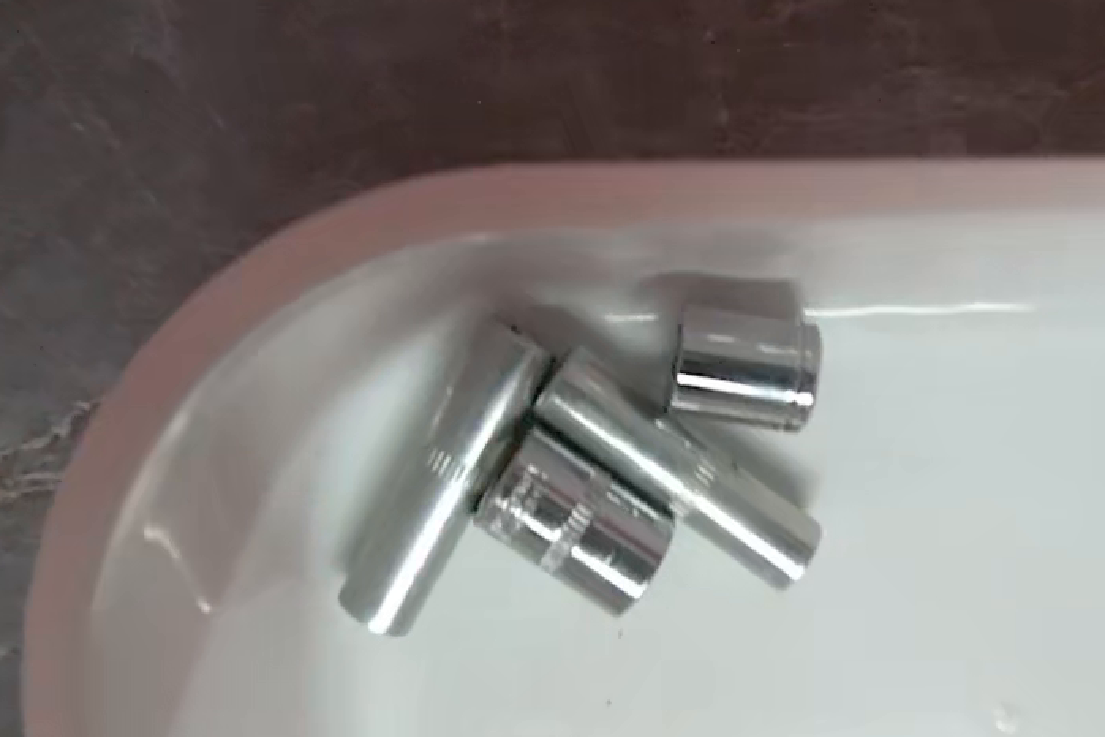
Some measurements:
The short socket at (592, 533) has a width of 1.6 cm.
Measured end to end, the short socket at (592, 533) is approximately 2.6 cm.
